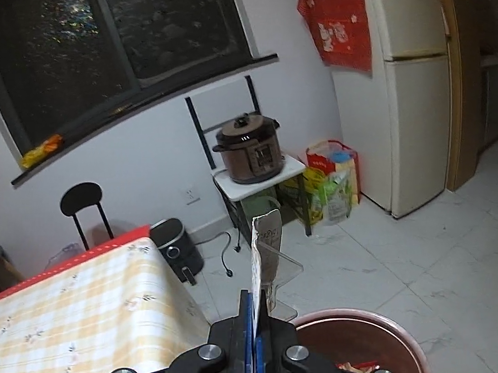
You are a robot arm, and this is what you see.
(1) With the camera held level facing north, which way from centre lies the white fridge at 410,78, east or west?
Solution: East.
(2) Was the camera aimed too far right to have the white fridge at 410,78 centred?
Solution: No.
